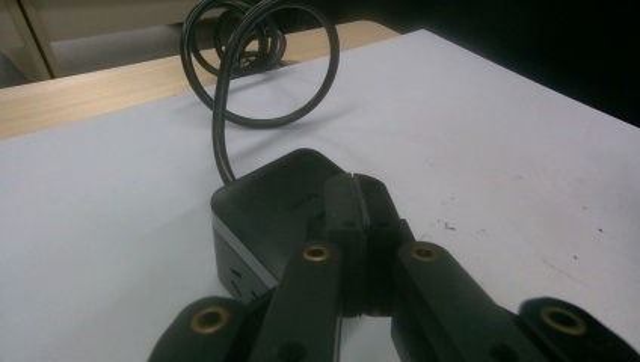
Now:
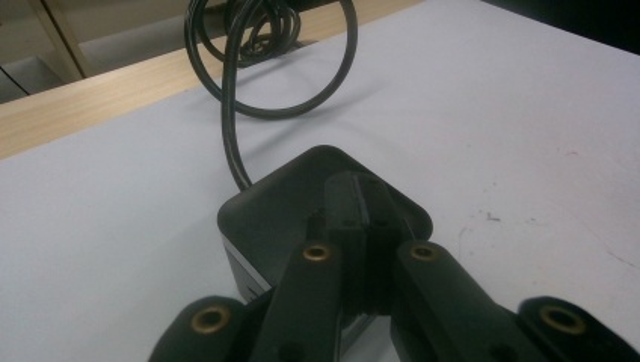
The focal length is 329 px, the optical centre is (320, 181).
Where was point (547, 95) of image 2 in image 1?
[500, 127]
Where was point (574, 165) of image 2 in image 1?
[519, 186]
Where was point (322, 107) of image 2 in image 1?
[303, 121]
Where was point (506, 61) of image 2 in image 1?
[467, 94]
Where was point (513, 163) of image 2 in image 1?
[469, 182]
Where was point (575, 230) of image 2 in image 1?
[518, 240]
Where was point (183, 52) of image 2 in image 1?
[173, 59]
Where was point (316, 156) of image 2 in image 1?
[300, 156]
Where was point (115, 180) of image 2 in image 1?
[102, 172]
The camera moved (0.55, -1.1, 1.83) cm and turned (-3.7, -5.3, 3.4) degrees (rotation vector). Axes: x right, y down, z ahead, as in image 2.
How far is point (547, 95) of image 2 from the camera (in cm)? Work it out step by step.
Same point in image 1: (500, 127)
Lens distortion: small
Without the rotation = (500, 127) rotated by (3.7, 5.3, -3.4) degrees = (540, 89)
Shift in x = 540 - 547 = -7 px, too small to triangulate
Depth ≈ 28.6 cm
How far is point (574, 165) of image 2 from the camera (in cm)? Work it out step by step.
Same point in image 1: (519, 186)
Lens distortion: small
Without the rotation = (519, 186) rotated by (3.7, 5.3, -3.4) degrees = (563, 151)
Shift in y = 151 - 165 = -14 px
Pixels from centre = 151 - 181 = -30 px
Depth = (focal length * move down - pixels from centre * move ahead) / shift = (329 * (-1.1) - (-30) * 1.83) / (-14) = (-361.9 - (-54.9)) / (-14) = -307 / (-14) = 21.9 cm
